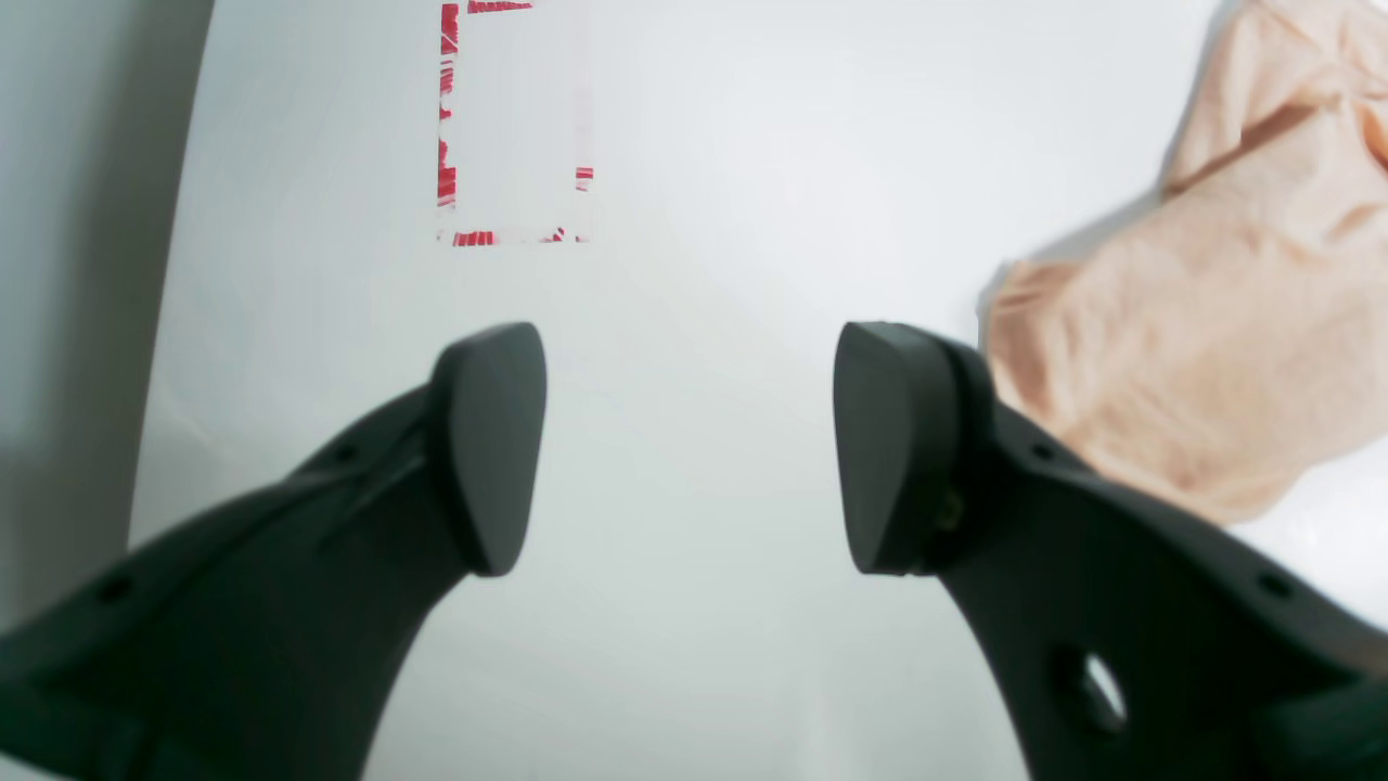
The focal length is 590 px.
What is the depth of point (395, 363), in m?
0.30
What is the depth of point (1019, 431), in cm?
8.0
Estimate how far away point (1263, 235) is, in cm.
28.8
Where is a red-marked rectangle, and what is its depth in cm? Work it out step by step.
Location: (509, 118)
Opposite edges: (438, 124), (593, 124)
Size in pixels = 593 - 438 = 155 px
True size ≈ 8.7 cm
Distance = focal length * true size / size in pixels = 590 * 8.7 / 155 = 33.1 cm
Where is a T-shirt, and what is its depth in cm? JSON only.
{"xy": [1213, 327], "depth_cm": 27.9}
